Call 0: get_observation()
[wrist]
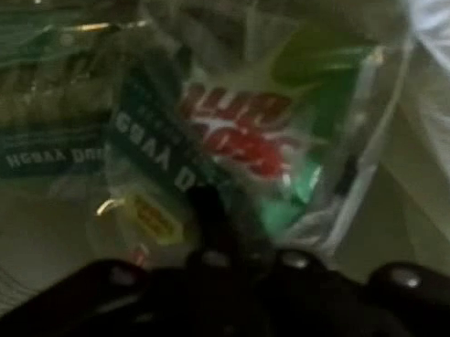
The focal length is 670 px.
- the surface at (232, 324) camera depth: 10cm
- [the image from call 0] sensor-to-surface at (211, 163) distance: 16cm
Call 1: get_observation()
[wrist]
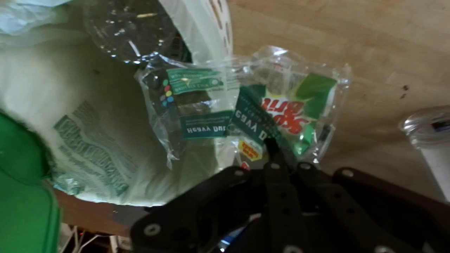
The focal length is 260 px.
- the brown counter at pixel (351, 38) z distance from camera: 37cm
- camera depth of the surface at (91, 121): 30cm
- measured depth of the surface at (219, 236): 11cm
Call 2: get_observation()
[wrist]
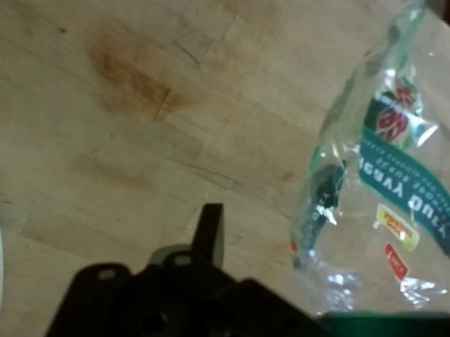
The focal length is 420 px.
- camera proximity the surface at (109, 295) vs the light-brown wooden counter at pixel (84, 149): the surface at (109, 295)
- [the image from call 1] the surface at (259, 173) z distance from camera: 13cm
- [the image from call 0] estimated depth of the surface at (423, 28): 14cm
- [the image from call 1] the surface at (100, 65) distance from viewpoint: 30cm
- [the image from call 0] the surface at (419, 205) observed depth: 20cm
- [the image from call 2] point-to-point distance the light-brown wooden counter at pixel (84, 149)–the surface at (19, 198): 6cm
